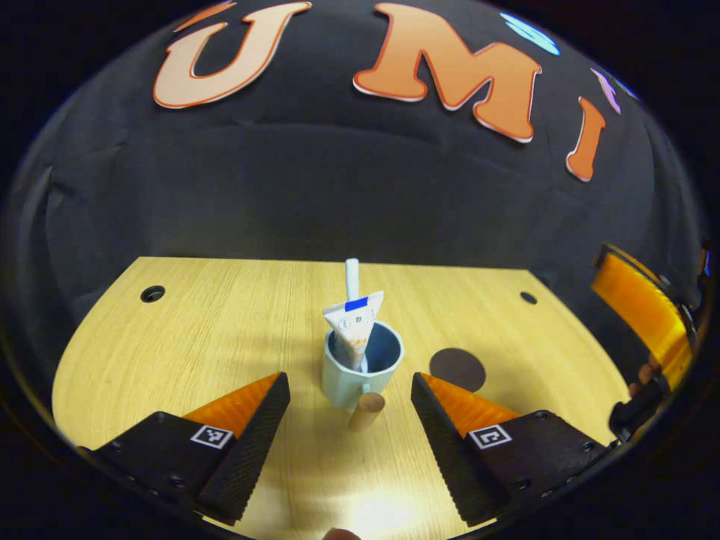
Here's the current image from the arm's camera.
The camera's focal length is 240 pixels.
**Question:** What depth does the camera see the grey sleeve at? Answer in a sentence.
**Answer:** The camera can't see the grey sleeve from here.

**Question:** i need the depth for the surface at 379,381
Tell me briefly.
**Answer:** Roughly 20.6 cm.

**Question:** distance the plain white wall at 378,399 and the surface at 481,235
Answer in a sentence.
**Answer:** I can't see the plain white wall here.

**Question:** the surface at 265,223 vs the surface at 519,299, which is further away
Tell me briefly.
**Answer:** Looks like the surface at 519,299.

